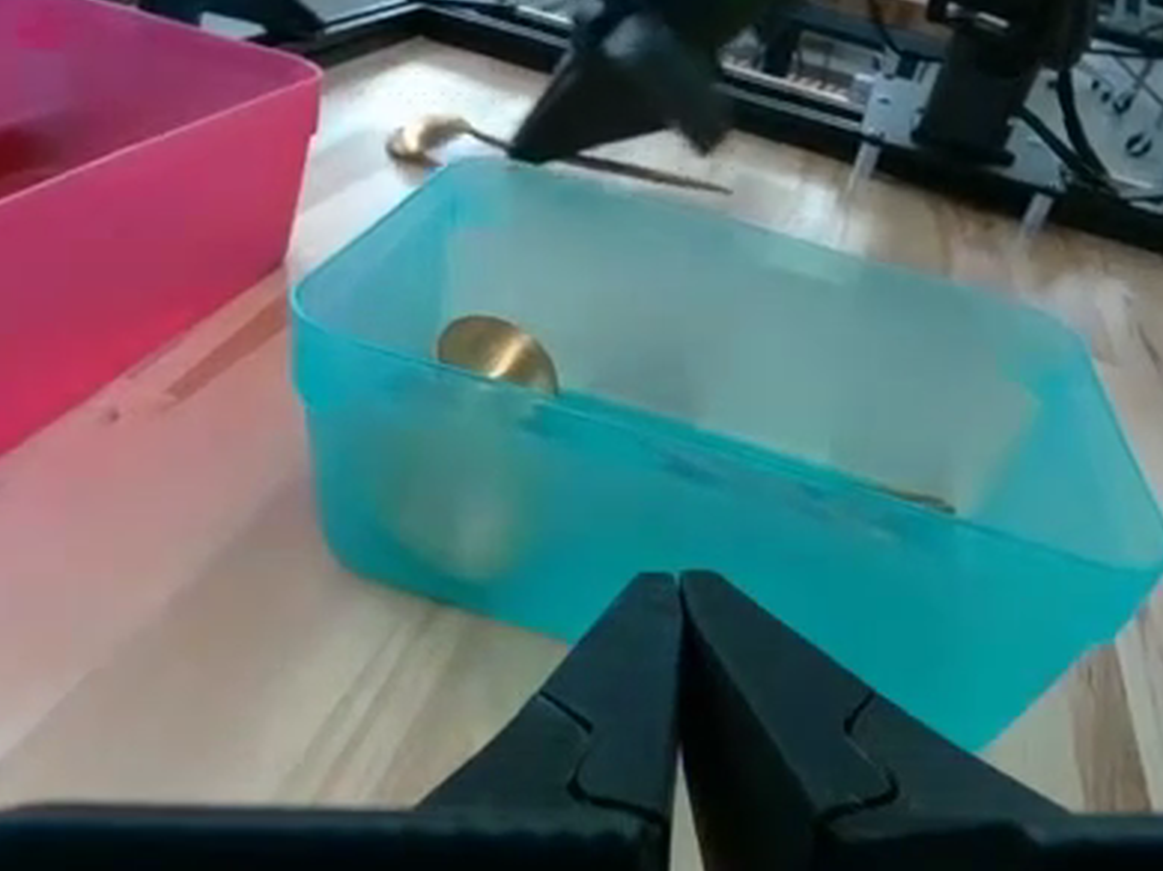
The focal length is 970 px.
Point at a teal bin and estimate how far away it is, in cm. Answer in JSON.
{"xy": [806, 386], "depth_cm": 30.4}
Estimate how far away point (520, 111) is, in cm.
56.5
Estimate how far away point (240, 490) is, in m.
0.25
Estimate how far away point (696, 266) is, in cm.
29.5
